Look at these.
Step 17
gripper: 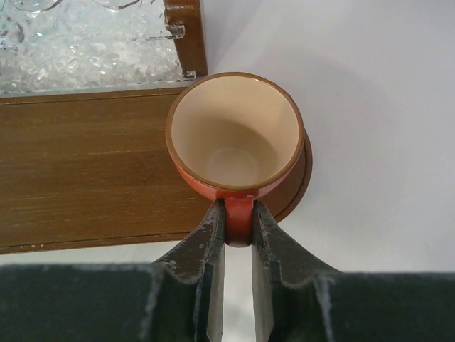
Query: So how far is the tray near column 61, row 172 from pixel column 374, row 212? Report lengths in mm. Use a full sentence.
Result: Between the tray near column 61, row 172 and pixel column 374, row 212, the distance is 214 mm.
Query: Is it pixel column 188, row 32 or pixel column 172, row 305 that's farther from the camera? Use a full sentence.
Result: Comparing pixel column 188, row 32 with pixel column 172, row 305, the object at greater depth is pixel column 188, row 32.
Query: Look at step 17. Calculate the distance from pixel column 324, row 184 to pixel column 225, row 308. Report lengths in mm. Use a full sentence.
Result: The distance separating pixel column 324, row 184 and pixel column 225, row 308 is roughly 110 mm.
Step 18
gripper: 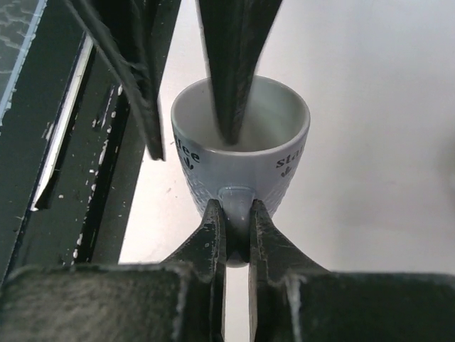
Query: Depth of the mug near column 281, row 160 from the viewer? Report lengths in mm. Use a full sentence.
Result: The depth of the mug near column 281, row 160 is 137 mm.
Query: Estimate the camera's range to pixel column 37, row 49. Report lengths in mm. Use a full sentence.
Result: Seen from the camera, pixel column 37, row 49 lies at a depth of 358 mm.
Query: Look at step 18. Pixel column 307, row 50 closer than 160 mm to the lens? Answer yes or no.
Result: no
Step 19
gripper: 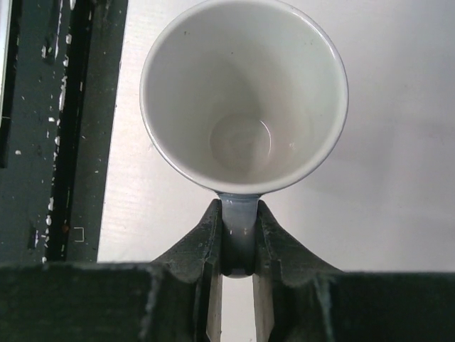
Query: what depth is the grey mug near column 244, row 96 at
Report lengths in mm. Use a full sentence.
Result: The picture puts the grey mug near column 244, row 96 at a depth of 140 mm.
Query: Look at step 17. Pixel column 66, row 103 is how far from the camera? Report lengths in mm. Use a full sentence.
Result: Judging by eye, pixel column 66, row 103 is 206 mm from the camera.
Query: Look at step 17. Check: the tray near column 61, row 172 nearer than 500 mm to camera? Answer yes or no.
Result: yes
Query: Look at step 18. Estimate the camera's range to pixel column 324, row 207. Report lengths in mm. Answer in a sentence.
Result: The distance between the camera and pixel column 324, row 207 comes out to 298 mm.
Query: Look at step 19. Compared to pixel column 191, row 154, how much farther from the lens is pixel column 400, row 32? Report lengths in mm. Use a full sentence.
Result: Pixel column 400, row 32 is farther from the camera than pixel column 191, row 154 by 114 mm.
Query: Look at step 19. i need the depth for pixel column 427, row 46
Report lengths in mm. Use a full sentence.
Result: Measured from the camera, pixel column 427, row 46 is 235 mm away.
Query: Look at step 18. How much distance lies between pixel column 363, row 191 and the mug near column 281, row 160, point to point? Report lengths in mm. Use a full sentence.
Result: Measured in 3D, the distance from pixel column 363, row 191 to the mug near column 281, row 160 is 198 mm.
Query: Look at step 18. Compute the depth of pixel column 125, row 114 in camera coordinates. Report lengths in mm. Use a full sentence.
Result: The estimated depth of pixel column 125, row 114 from the camera is 344 mm.
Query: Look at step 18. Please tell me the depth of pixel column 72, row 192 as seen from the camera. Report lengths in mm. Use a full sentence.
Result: Relative to the camera, pixel column 72, row 192 sits at a depth of 317 mm.
